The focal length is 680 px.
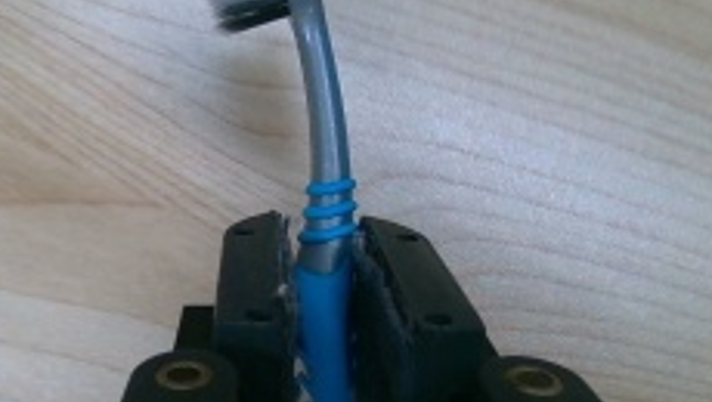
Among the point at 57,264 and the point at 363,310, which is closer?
the point at 363,310

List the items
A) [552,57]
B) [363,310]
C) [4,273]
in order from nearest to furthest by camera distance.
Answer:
[363,310]
[4,273]
[552,57]

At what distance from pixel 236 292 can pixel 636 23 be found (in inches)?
4.30

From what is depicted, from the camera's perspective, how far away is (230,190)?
0.440ft

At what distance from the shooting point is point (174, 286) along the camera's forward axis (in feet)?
0.423

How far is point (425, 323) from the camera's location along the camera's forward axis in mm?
77

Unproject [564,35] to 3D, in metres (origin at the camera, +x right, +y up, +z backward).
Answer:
(0.042, 0.034, -0.148)

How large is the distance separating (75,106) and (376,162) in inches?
2.47

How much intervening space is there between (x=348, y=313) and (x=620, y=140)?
0.077m

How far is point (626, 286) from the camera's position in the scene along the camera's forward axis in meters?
0.138

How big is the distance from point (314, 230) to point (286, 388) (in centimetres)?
2.4

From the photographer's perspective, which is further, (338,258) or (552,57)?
(552,57)

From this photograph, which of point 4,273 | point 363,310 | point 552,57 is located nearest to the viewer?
point 363,310

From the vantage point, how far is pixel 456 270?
13.5cm

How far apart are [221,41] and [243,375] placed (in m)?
0.085

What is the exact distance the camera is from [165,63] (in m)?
0.138

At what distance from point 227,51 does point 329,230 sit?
62 mm

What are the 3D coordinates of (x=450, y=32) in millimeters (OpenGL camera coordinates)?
(19, 35, -146)

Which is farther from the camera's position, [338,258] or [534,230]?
[534,230]

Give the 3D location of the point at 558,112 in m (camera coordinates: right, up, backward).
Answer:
(0.040, 0.017, -0.144)

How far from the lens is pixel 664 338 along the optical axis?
13.7 centimetres

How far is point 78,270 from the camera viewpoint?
128 millimetres

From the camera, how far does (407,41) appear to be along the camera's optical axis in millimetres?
144
